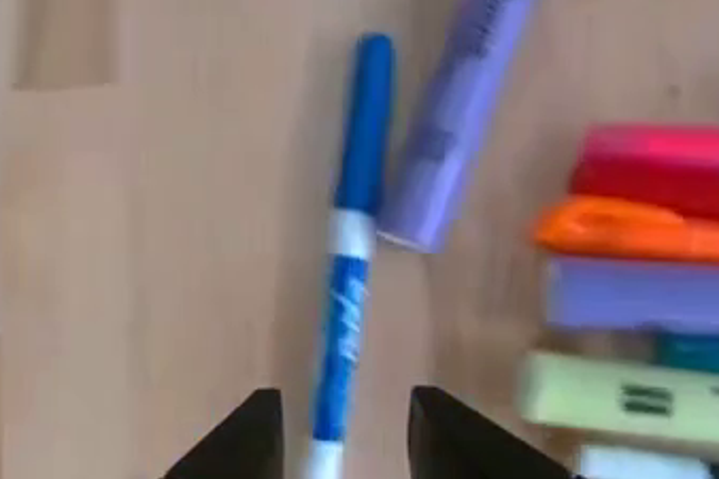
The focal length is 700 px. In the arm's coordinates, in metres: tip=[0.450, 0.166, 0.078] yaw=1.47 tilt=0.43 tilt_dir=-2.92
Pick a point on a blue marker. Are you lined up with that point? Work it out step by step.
Blue marker: at (343, 277)
Where the gripper would land: (369, 382)
Gap right in the image: about -0.007 m
Gap up in the image: about 0.027 m
Image right, in the arm's axes = (cos(yaw), sin(yaw)) = (cos(1.47), sin(1.47)) = (0.101, 0.995)
Image up, in the arm's axes = (-sin(yaw), cos(yaw)) = (-0.995, 0.101)
Move = gap right * image right + gap up * image up = -0.007 * (0.101, 0.995) + 0.027 * (-0.995, 0.101) = (-0.028, -0.004) m
New position = tip + move = (0.450, 0.166) + (-0.028, -0.004) = (0.422, 0.162) m
Length of the move = sqrt((-0.028)^2 + (-0.004)^2) = 0.028 m
Lined up (within 0.02 m)? 0.028 >= 0.02, so no
